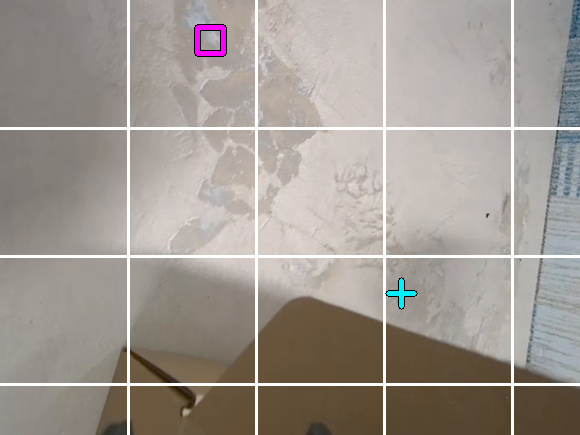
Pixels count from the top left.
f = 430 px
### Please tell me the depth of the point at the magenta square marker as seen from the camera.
about 18.4 cm

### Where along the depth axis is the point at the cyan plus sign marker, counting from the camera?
about 33.2 cm

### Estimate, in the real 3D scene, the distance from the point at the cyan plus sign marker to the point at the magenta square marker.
about 22.4 cm

